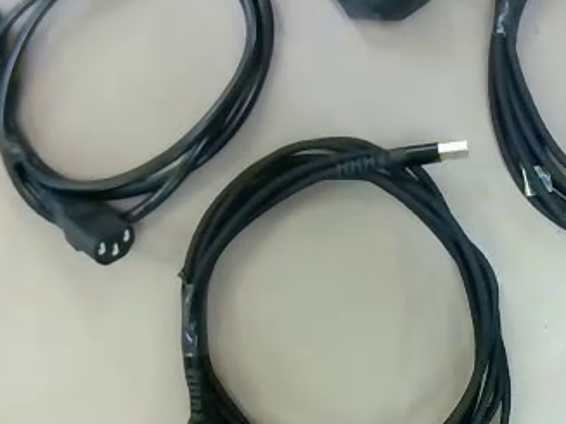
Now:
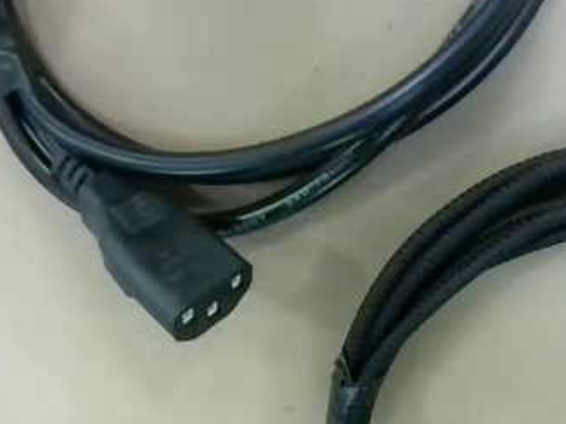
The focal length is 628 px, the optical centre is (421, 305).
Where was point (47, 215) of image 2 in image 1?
[37, 230]
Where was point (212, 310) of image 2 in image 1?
[115, 249]
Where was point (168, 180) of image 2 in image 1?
[95, 194]
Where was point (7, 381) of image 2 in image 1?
[12, 336]
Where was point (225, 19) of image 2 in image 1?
[121, 117]
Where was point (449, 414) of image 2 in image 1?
[250, 309]
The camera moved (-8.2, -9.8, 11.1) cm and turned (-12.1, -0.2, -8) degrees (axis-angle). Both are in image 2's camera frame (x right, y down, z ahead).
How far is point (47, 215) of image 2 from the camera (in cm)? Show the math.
Same point in image 1: (37, 230)
Lens distortion: too large to triangulate
Depth by eye: about 15.4 cm
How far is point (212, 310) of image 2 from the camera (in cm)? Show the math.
Same point in image 1: (115, 249)
Lens distortion: too large to triangulate
Depth by eye: about 13.6 cm
